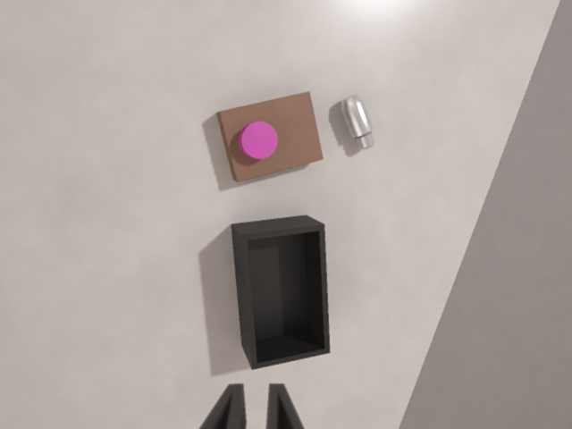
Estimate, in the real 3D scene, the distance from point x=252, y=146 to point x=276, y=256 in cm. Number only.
10
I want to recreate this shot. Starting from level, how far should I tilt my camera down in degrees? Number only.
70
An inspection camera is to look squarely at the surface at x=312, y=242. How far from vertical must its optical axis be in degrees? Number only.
90
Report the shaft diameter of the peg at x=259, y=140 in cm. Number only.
3
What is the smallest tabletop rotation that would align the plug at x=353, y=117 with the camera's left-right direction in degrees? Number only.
66
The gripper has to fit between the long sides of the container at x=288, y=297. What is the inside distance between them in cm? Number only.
6
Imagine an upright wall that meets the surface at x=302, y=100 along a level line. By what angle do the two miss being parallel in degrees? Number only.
90
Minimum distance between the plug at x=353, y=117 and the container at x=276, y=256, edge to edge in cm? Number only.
7
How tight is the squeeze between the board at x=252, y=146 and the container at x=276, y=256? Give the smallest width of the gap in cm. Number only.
4
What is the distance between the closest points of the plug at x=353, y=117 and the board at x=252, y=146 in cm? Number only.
3
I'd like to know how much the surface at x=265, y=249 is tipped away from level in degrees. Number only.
0
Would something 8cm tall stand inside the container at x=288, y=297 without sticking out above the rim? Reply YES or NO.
NO
